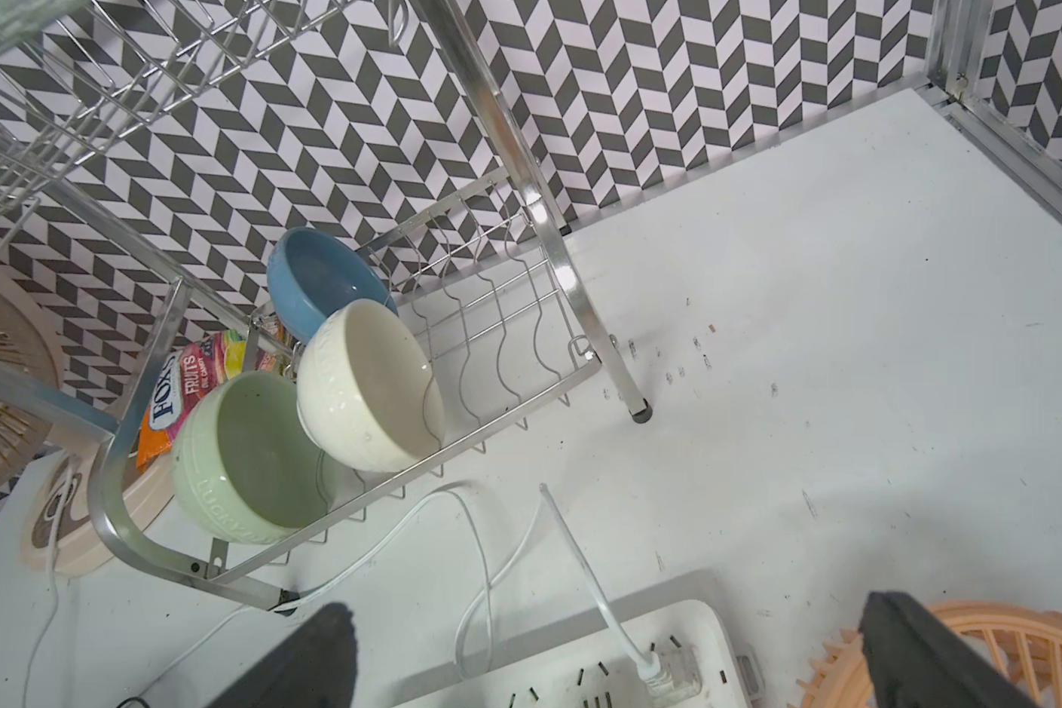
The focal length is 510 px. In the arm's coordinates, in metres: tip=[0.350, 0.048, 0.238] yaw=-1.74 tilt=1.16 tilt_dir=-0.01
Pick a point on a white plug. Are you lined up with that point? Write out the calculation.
White plug: pixel (665, 670)
Going straight down, the gripper lands at: (717, 702)
Error right in the image ~ -0.022 m
Error up in the image ~ 0.011 m
Image right, in the arm's axes = (cos(yaw), sin(yaw)) = (cos(-1.74), sin(-1.74)) = (-0.168, -0.986)
Image up, in the arm's axes = (-sin(yaw), cos(yaw)) = (0.986, -0.168)
Move = error right * image right + error up * image up = -0.022 * (-0.168, -0.986) + 0.011 * (0.986, -0.168) = (0.015, 0.020) m
Goal = tip + move = (0.350, 0.048) + (0.015, 0.020) = (0.365, 0.068) m
Length of the move = sqrt(0.015**2 + 0.020**2) = 0.025 m
Lined up (within 0.02 m)? 0.025 >= 0.02, so no
